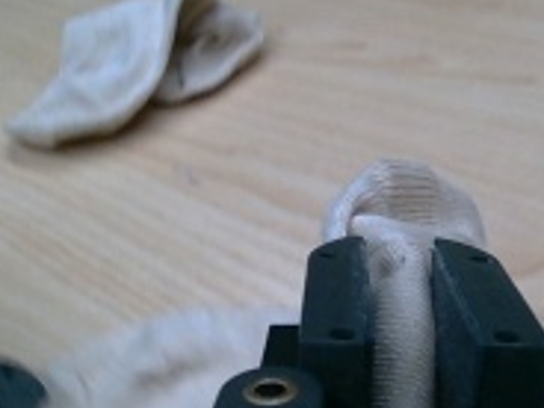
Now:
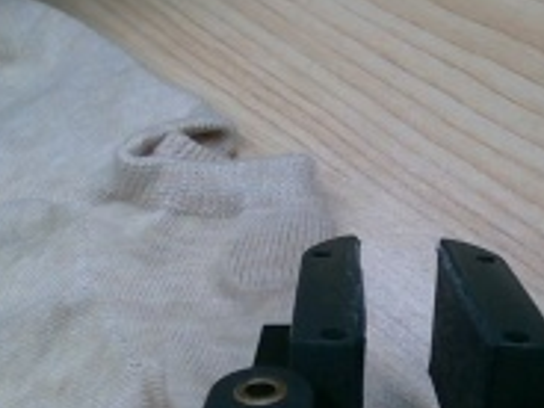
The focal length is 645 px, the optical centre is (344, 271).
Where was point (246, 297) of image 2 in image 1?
out of view
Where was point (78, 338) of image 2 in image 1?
out of view
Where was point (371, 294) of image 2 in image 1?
out of view
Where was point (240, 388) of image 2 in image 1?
on the gripper
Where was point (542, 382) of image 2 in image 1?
on the gripper
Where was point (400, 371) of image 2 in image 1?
out of view
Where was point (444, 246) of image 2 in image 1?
on the gripper
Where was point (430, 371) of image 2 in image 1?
out of view
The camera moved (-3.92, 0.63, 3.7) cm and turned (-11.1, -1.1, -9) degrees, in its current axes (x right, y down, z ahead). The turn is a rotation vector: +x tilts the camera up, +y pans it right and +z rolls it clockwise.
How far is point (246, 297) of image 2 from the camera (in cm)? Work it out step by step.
Same point in image 1: out of view, so can't triangulate
Depth ≈ 12.9 cm
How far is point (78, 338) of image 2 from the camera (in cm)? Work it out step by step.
Same point in image 1: out of view, so can't triangulate
Depth ≈ 12.8 cm
